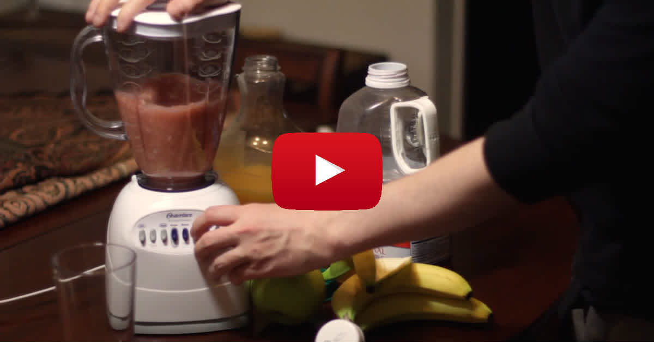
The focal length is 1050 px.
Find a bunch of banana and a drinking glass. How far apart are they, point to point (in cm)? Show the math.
Bunch of banana: at (406, 295), depth ≈ 118.7 cm
Drinking glass: at (95, 291), depth ≈ 104.5 cm
Offset across the image ≈ 32.1 cm
Depth offset = 118.7 - 104.5 = 14.2 cm
Straight-line distance = sqrt(offset across the image^2 + depth offset^2) = sqrt(32.1^2 + 14.2^2) = 35.1 cm
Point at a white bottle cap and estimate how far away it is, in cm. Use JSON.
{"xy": [340, 332], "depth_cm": 109.5}
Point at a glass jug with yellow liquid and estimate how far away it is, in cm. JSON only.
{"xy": [254, 131], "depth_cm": 134.8}
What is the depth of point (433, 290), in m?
1.18
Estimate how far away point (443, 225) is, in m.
1.05
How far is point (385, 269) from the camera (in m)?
1.18
